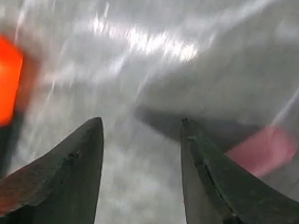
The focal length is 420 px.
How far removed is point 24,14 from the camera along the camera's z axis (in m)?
0.17

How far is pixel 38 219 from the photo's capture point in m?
0.07

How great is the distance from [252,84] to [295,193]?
40 millimetres

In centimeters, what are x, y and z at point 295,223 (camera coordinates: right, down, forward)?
(1.4, 1.0, 3.9)

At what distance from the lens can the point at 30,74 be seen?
182 millimetres

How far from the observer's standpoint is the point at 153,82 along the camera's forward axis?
0.15 metres

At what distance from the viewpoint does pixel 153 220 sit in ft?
0.58

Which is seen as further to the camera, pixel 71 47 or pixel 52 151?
pixel 71 47

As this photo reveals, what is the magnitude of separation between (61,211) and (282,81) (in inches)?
3.00

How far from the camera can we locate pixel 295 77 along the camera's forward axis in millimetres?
125

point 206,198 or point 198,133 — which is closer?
point 206,198

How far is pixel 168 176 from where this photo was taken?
0.17 metres

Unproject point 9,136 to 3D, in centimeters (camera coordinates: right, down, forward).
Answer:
(-6.9, 1.2, 20.6)

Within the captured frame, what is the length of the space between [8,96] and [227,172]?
116mm

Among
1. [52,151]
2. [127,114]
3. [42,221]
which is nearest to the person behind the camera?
[42,221]

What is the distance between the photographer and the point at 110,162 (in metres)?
0.18

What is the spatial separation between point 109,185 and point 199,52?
0.08 m

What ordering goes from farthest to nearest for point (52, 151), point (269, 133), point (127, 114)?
point (127, 114) → point (269, 133) → point (52, 151)

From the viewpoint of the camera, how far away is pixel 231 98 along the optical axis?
0.14 metres

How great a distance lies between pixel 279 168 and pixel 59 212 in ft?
0.26

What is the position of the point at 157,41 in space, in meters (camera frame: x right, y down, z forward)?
(0.003, -0.025, 0.144)

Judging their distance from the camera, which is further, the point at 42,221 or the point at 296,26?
the point at 296,26
